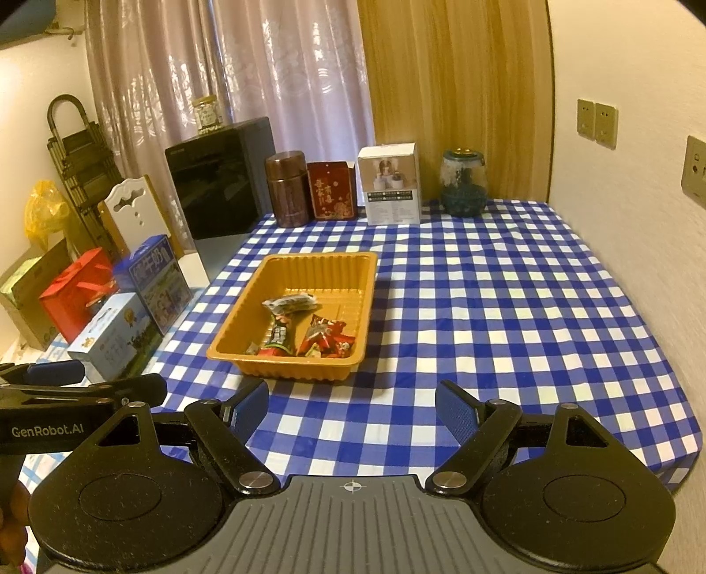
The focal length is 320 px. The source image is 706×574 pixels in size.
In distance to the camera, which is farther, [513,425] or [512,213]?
[512,213]

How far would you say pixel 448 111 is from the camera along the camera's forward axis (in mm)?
729

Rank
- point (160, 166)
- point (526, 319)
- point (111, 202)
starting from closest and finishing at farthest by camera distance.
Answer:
point (526, 319), point (111, 202), point (160, 166)

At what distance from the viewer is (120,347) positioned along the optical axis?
0.789 meters

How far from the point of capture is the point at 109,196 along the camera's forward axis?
1.139 meters

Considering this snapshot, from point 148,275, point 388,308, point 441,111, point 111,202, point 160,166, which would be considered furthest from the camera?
point 160,166

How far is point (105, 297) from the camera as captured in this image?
947 millimetres

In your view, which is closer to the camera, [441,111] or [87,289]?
[441,111]

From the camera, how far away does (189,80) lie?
1.375 meters

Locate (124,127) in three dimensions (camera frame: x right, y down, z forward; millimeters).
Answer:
(-1534, -1198, 1578)

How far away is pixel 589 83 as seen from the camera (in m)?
0.454

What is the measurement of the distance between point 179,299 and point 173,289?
1.96 inches

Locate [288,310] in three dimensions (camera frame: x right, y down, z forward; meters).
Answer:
(-0.105, 0.008, 0.539)

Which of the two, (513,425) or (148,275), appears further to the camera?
(148,275)

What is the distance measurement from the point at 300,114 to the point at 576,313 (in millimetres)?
1616

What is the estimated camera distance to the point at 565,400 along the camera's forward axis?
34.9 centimetres

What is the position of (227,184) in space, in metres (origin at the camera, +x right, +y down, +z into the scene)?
(-0.419, -0.408, 1.005)

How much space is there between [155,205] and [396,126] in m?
1.326

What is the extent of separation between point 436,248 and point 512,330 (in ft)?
0.940

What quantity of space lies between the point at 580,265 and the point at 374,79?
66.4cm

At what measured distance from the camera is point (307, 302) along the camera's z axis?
561 millimetres

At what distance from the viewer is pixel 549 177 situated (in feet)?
2.573

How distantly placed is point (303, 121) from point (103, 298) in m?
1.303
